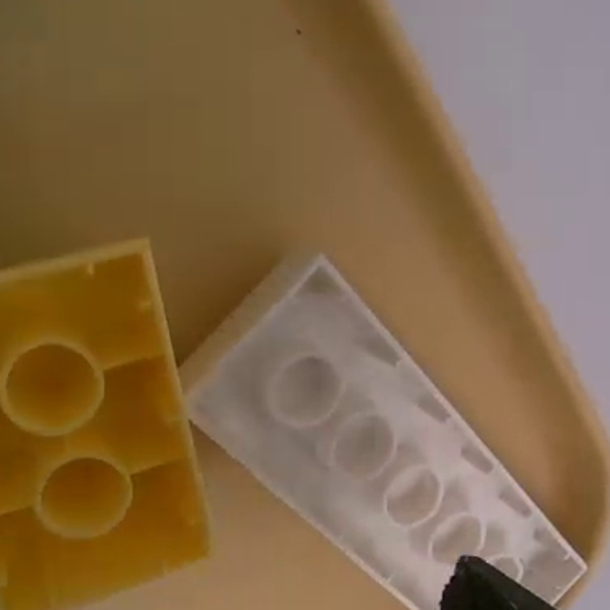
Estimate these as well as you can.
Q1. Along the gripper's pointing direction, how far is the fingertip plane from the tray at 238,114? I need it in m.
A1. 0.035 metres

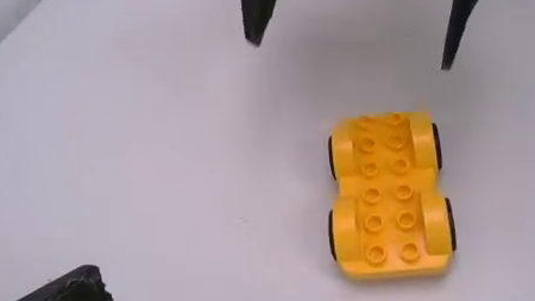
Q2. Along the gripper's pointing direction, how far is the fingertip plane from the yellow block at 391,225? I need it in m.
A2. 0.116 metres

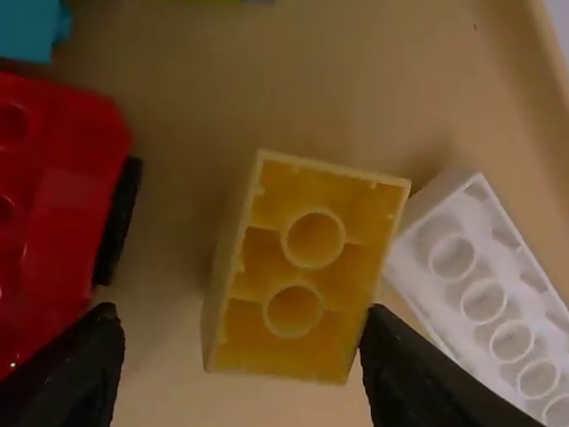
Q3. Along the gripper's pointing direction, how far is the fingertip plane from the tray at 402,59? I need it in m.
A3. 0.034 metres

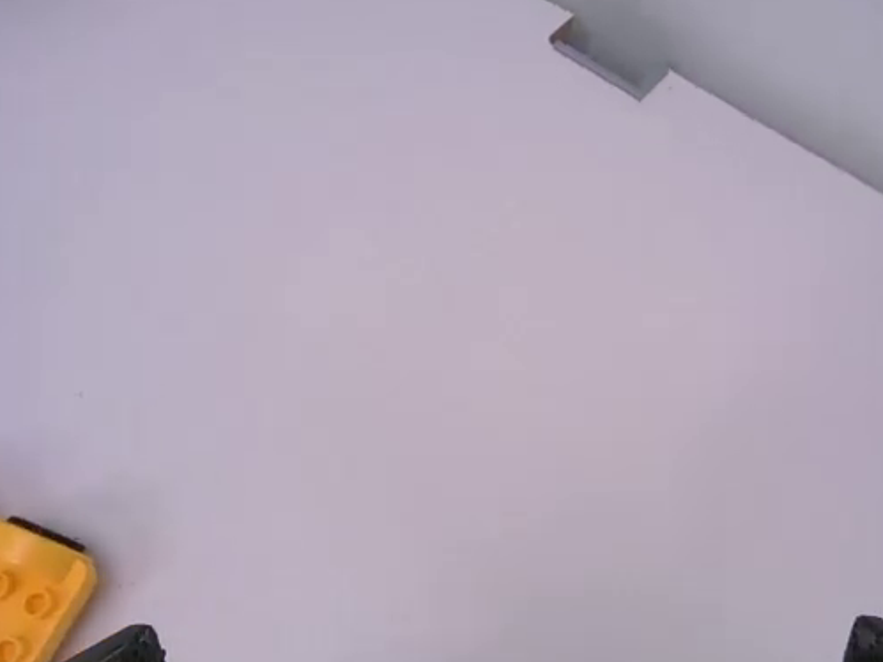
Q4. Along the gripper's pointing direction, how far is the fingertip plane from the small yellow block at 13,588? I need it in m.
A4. 0.107 metres

